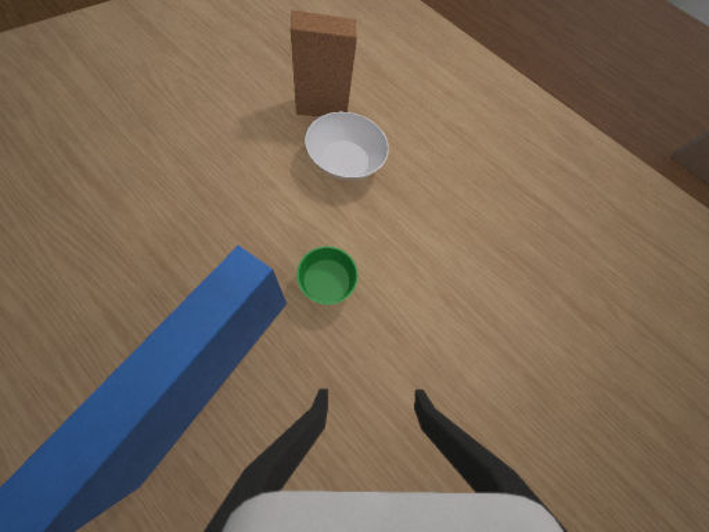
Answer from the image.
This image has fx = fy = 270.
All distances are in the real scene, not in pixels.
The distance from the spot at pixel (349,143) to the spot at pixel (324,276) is 8 in.
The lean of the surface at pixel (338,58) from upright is 0°.
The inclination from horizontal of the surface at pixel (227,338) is 90°.
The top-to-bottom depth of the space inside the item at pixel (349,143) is 1 in.
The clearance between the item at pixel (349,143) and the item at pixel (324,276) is 4 in.
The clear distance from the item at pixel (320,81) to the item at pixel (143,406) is 11 in.
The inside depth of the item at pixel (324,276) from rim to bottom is 1 in.
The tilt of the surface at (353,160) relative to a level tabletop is 0°.
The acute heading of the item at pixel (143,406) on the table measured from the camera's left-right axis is 56°.
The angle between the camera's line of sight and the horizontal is 68°.
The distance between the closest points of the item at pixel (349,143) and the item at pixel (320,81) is 1 in.
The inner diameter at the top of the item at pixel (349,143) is 4 in.
